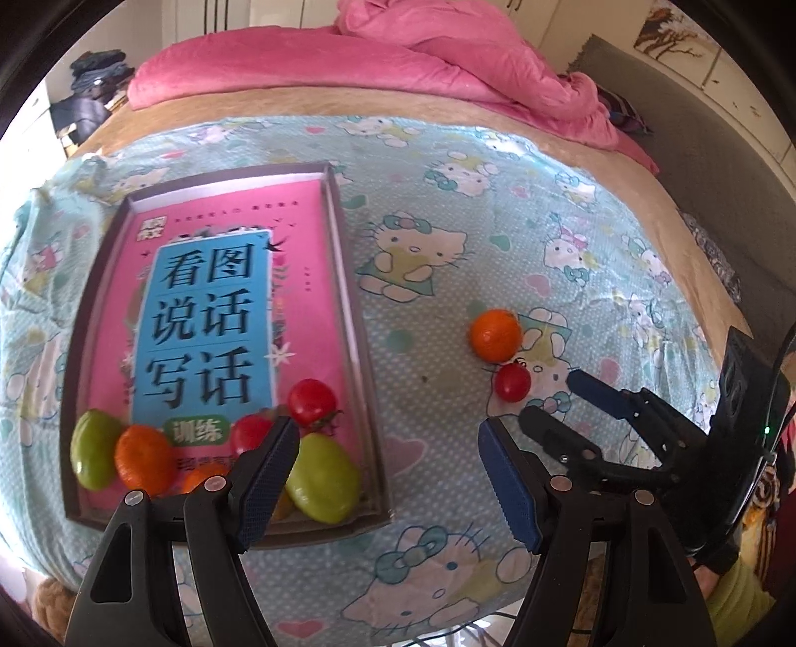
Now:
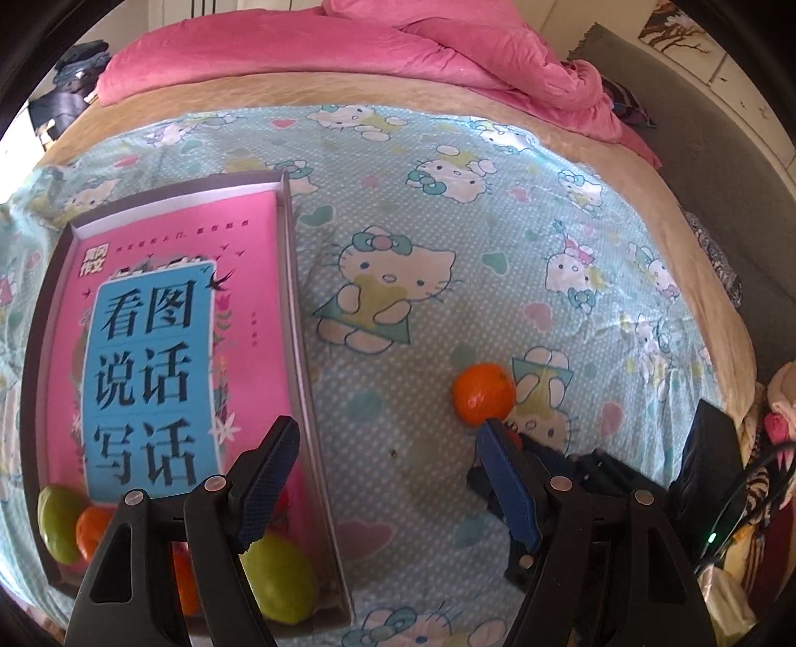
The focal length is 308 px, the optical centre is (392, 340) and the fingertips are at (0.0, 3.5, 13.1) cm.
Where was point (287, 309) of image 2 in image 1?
[334, 266]
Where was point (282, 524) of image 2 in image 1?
[329, 431]
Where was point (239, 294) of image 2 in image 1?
[293, 254]
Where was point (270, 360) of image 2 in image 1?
[322, 302]
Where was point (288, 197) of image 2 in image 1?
[332, 184]
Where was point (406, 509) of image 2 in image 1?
[435, 429]
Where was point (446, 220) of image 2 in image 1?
[458, 209]
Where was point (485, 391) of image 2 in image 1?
[498, 329]
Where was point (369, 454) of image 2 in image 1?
[404, 378]
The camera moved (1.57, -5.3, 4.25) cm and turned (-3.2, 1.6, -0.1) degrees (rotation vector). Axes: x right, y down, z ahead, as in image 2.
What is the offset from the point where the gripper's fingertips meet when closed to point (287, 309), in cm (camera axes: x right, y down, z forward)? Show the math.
Same point in image 1: (334, 266)
Lens distortion: small
Without the rotation = (334, 266) rotated by (3.2, -1.6, 0.1) degrees = (324, 247)
Disparity in y = 247 - 309 = -62 px
Pixels from centre = 247 - 340 = -93 px
Depth = (focal length * move down - pixels from centre * move ahead) / disparity = (308 * (-5.3) - (-93) * 4.25) / (-62) = (-1632.4 - (-395.25)) / (-62) = -1237.15 / (-62) = 20.0 cm
Right of the camera ~ -7.1 cm
Down from the camera ~ -2.2 cm
Offset = (right, down, depth) - fingertips = (-7.1, -2.2, 20.0) - (0.0, 3.5, 13.1) = (-7.1, -5.7, 6.9) cm
Between the fingers? no
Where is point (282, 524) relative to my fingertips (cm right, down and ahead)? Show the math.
Same point in image 1: (329, 431)
Lens distortion: too large to triangulate
Depth by eye ~ 13.6 cm
Right of the camera ~ -5.9 cm
Down from the camera ~ 9.8 cm
Offset = (right, down, depth) - fingertips = (-5.9, 9.8, 13.6) - (0.0, 3.5, 13.1) = (-5.9, 6.3, 0.5) cm
Between the fingers? no
